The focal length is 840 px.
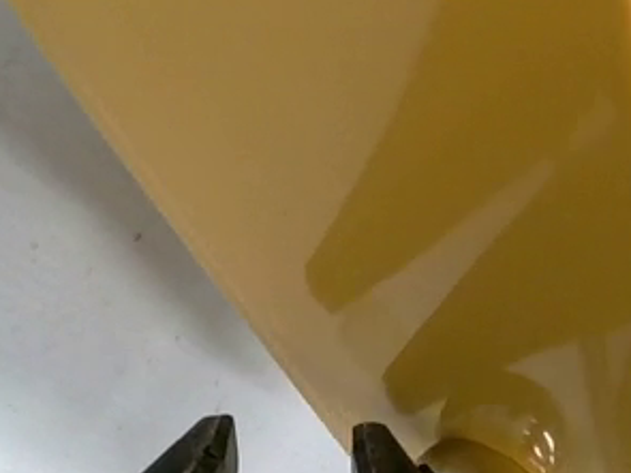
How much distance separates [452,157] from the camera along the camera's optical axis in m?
0.110

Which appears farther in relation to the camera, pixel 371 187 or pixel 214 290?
pixel 214 290

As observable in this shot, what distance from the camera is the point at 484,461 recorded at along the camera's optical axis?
143 millimetres

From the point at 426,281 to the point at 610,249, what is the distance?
28 millimetres

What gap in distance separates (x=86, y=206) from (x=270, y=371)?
0.099m

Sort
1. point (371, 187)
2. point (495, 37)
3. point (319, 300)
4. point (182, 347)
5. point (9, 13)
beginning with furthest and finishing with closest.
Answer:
point (182, 347)
point (9, 13)
point (319, 300)
point (371, 187)
point (495, 37)

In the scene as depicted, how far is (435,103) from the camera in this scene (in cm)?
10.6

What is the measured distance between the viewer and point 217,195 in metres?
0.133

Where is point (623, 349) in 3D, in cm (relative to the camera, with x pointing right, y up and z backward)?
(4.5, -1.7, -12.1)

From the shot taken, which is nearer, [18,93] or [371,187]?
[371,187]

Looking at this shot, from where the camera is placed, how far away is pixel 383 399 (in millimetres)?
153

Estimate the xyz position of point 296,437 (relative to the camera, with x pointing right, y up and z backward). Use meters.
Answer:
(-0.007, -0.078, -0.319)

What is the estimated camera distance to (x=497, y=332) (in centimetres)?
12.9

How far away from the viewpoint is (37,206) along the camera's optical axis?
228 mm

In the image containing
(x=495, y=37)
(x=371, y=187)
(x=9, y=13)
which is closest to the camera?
(x=495, y=37)

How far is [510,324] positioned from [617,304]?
1.7 cm

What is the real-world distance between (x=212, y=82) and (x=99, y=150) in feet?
0.433

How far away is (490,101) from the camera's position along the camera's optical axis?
0.336 feet

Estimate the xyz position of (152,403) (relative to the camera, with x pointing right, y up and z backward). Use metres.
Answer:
(-0.052, -0.053, -0.264)

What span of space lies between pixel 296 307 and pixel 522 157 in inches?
2.09

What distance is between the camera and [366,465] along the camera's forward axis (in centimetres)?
11.5

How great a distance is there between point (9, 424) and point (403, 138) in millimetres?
163
